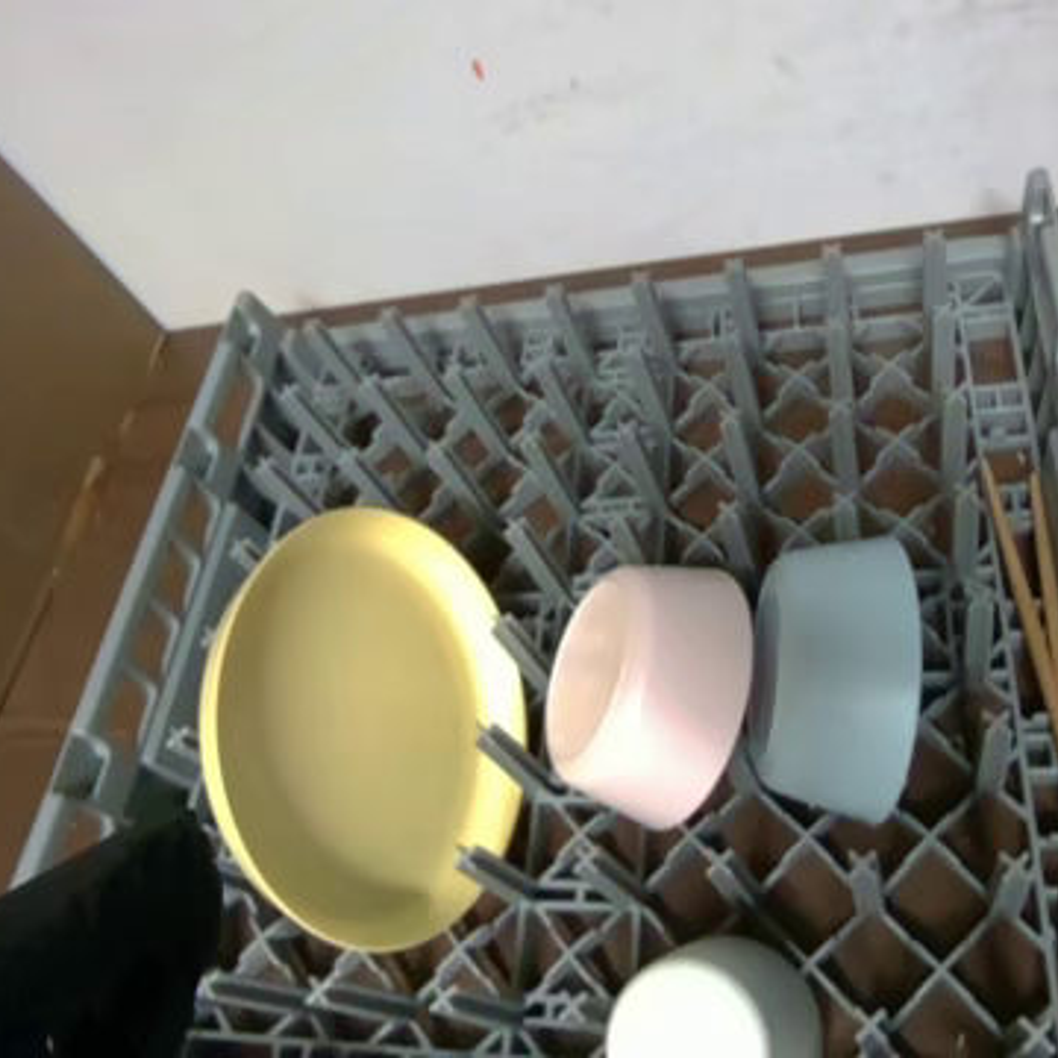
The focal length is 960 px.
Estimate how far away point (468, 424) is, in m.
0.608
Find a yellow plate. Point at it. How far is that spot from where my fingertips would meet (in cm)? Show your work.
Where the fingertips would meet: at (614, 867), depth ≈ 9.5 cm
Yellow plate: at (360, 665), depth ≈ 42.3 cm
Ahead = object depth − fingertip depth = 42.3 − 9.5 = 32.8 cm
Right of the fingertips ≈ -11.6 cm
Down from the fingertips ≈ 2.6 cm
Distance = √(ahead² + right² + down²) = √(32.8² + (-11.6)² + 2.6²) = 34.9 cm
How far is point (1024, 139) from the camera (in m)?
0.565
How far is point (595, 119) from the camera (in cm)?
58.3
